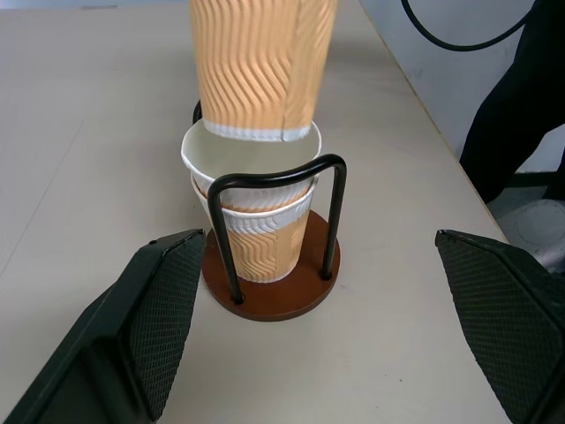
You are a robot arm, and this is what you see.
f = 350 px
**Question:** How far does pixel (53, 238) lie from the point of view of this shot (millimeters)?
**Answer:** Looks like 294 millimeters.

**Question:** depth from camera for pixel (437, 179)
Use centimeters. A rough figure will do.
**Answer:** 34 centimeters or so.

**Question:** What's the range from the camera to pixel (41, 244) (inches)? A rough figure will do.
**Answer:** That's 11 inches.

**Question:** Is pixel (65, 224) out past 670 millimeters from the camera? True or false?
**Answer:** false

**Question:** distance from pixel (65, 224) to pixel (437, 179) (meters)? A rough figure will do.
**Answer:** Close to 0.35 meters.

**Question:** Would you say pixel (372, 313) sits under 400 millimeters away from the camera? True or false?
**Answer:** true

